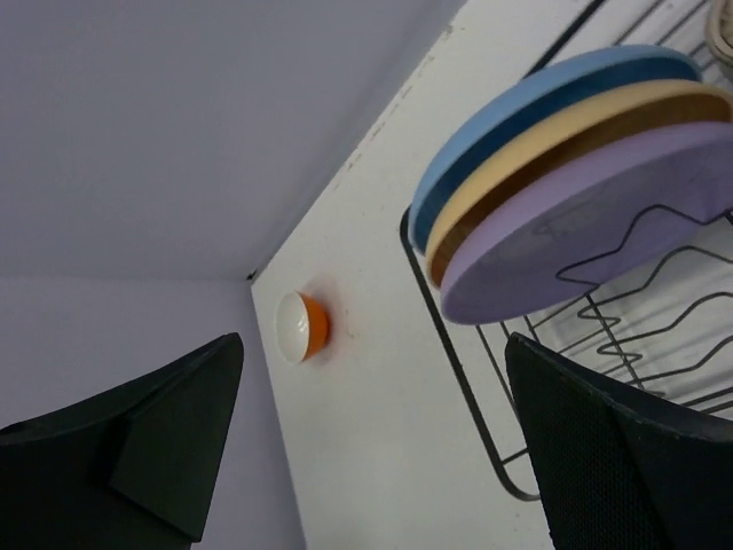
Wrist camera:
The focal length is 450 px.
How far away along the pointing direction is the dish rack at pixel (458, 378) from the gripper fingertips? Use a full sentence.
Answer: The approach depth from the fingertips to the dish rack at pixel (458, 378) is about 157 mm.
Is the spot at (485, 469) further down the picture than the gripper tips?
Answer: Yes.
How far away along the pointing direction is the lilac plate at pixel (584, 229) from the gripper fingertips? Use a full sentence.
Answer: The approach depth from the fingertips to the lilac plate at pixel (584, 229) is about 114 mm.
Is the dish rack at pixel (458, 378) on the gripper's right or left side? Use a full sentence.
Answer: To bring the tool in line with the dish rack at pixel (458, 378), nudge it right.
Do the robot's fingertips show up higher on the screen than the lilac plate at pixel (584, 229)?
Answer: No.
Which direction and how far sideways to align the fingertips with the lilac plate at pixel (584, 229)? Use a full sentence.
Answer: To be in line with the lilac plate at pixel (584, 229), the fingertips should slide 126 mm right.
